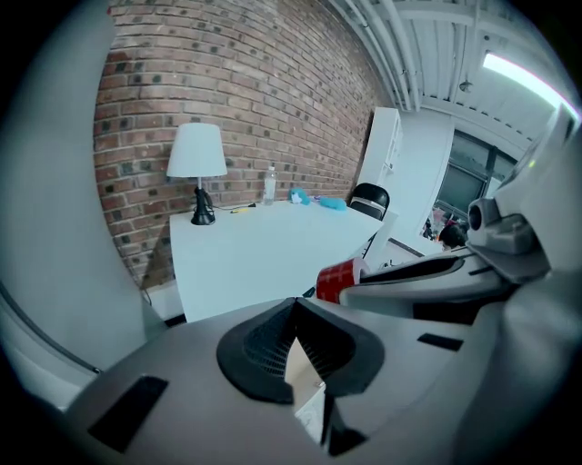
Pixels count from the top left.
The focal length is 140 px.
Which is closest to the camera between pixel x=378, y=252 and pixel x=212, y=262?
Answer:
pixel x=212, y=262
depth from camera for pixel x=334, y=296
In mm, please. A rough figure will do. Digits only.
Answer:
108
How far does the camera sit from pixel x=394, y=277? In mm, please. A rough figure will do. Digits only.
Answer:
98
